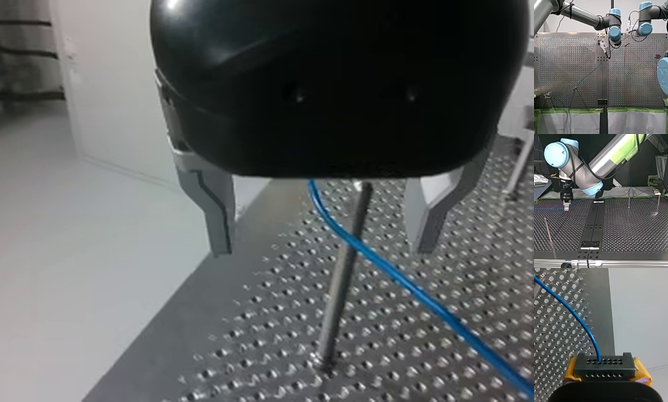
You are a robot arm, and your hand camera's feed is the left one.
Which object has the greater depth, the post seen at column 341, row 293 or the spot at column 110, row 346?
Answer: spot at column 110, row 346
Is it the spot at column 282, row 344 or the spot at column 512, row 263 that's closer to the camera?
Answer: spot at column 282, row 344
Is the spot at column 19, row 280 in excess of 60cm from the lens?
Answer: Yes.
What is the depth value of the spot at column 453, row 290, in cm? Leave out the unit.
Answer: 44.4
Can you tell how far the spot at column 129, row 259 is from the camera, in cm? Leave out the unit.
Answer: 141.9
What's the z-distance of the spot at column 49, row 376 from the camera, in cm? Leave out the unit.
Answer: 110.9
